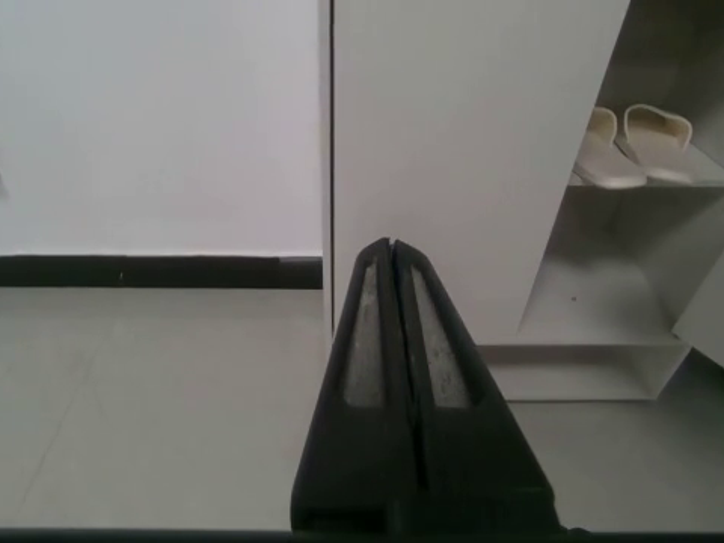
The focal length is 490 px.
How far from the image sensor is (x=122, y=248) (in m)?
0.879

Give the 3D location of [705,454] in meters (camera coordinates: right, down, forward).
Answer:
(0.497, 0.266, 0.723)

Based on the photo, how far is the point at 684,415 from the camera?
0.773 meters

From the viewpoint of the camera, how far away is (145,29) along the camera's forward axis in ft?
2.172

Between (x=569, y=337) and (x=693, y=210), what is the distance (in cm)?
23.7

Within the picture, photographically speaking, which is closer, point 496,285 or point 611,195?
point 496,285

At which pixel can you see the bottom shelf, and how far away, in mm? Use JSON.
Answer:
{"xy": [595, 308], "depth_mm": 735}

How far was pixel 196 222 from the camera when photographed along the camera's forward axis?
853 millimetres

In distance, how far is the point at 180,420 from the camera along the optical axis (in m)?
0.724

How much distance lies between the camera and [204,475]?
664 mm

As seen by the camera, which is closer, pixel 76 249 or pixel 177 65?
pixel 177 65

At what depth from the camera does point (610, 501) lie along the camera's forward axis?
2.180ft

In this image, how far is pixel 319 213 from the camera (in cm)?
83.8

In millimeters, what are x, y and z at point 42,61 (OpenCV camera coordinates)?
(-446, -294, 680)

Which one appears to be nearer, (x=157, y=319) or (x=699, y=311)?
(x=699, y=311)

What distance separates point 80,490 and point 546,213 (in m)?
0.682

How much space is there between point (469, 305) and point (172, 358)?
49.4 centimetres

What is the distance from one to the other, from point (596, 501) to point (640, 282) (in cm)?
33.3
